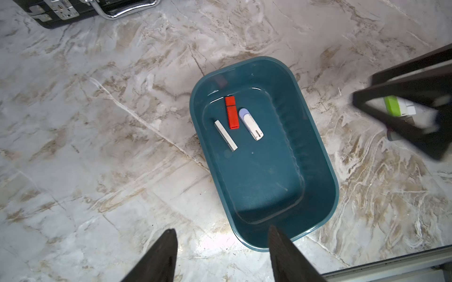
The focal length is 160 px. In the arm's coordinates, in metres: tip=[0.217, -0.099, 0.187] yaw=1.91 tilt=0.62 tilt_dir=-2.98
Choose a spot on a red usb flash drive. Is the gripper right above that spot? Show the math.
Red usb flash drive: pixel (233, 118)
Going straight down, the gripper lands at: (211, 192)
Error right in the picture: about 0.037 m
Error up in the picture: about 0.119 m
Picture right, in the arm's axes = (cos(yaw), sin(yaw)) = (cos(1.91), sin(1.91)) = (-0.333, 0.943)
Picture up, in the arm's axes = (-sin(yaw), cos(yaw)) = (-0.943, -0.333)
Move = error right * picture right + error up * picture up = 0.037 * (-0.333, 0.943) + 0.119 * (-0.943, -0.333) = (-0.125, -0.005) m
New position = tip + move = (0.217, -0.099) + (-0.125, -0.005) = (0.092, -0.104) m
Distance to move = sqrt((-0.125)^2 + (-0.005)^2) = 0.125 m
Lined up (within 0.02 m)? 0.125 >= 0.02, so no
